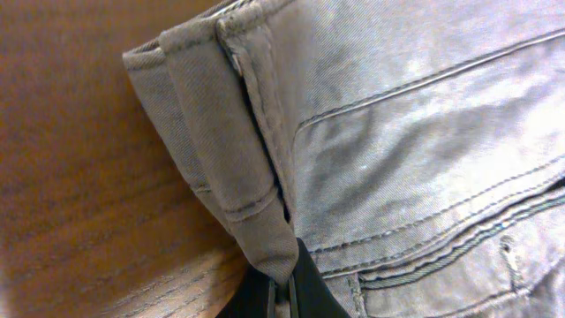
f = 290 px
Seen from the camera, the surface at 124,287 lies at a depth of 8.6cm.
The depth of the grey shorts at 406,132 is 13.9cm.
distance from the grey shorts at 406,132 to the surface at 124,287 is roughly 13.1cm
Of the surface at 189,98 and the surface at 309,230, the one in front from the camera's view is the surface at 189,98.
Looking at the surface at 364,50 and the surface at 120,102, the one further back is the surface at 364,50.
